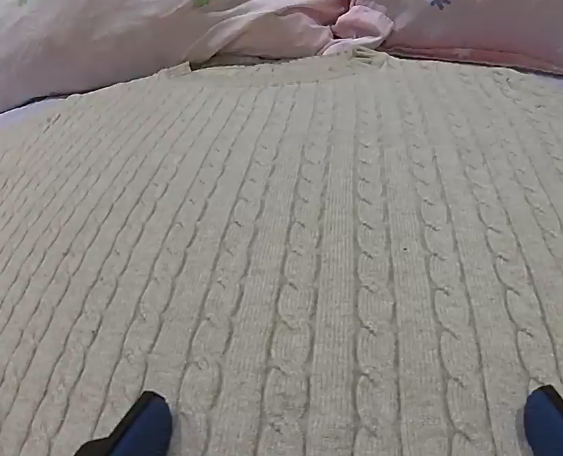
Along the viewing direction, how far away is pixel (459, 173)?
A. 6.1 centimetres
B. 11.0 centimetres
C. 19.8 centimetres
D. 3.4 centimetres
C. 19.8 centimetres

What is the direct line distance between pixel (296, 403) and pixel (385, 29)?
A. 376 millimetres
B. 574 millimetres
A. 376 millimetres

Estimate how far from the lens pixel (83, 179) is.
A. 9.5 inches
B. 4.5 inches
A. 9.5 inches

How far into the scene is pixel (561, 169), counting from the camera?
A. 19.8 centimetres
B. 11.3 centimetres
A. 19.8 centimetres

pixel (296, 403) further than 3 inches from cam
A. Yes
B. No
A. Yes

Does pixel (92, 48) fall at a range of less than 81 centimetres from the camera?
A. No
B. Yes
B. Yes

